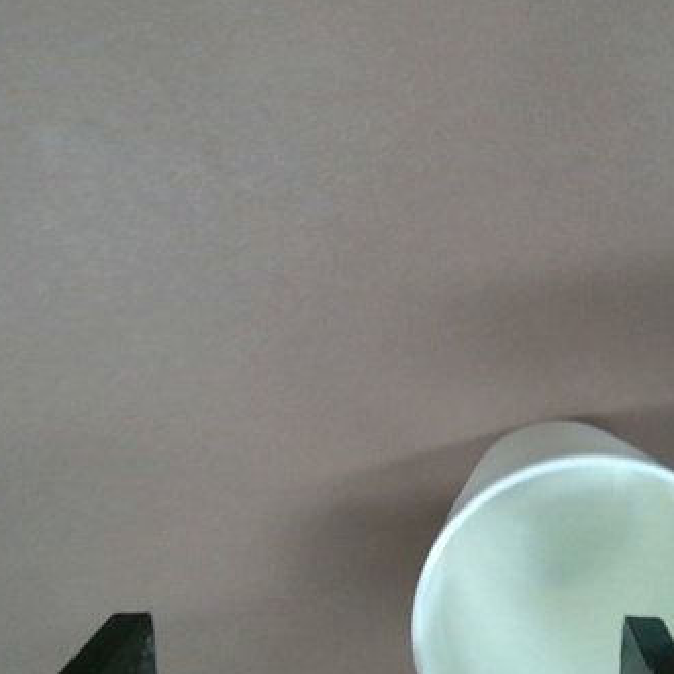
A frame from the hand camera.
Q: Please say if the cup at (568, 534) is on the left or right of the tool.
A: Right
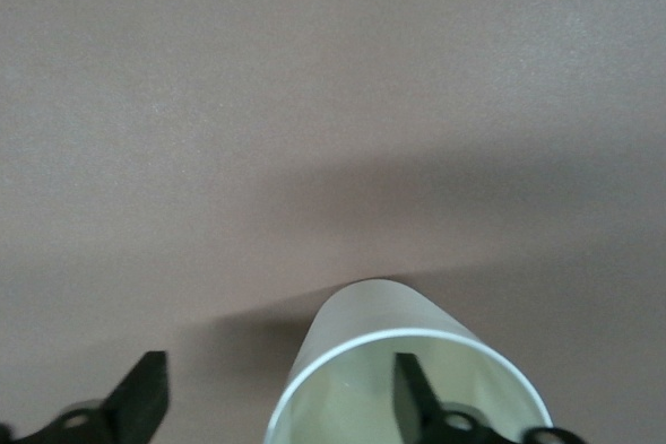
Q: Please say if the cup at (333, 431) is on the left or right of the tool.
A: Right
